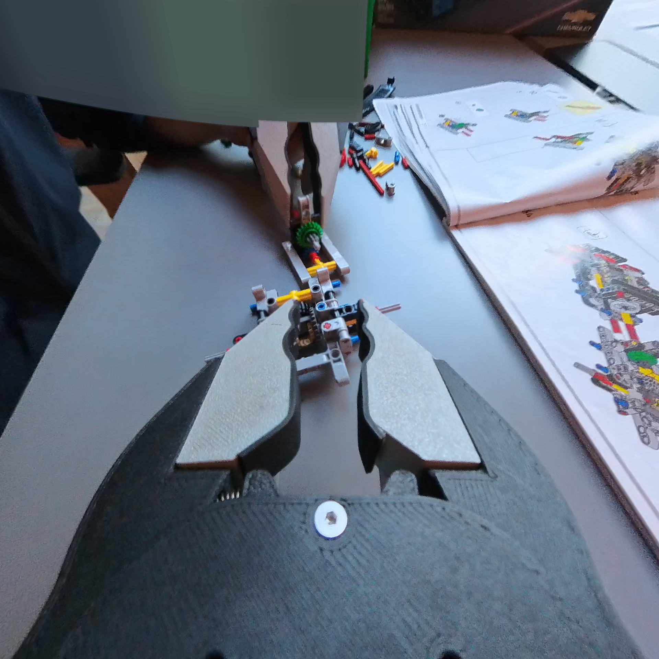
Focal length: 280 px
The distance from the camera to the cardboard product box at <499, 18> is 47.1 centimetres.
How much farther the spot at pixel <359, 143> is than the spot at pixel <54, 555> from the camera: 19.1 centimetres.
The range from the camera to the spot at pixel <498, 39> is 47.3 centimetres.
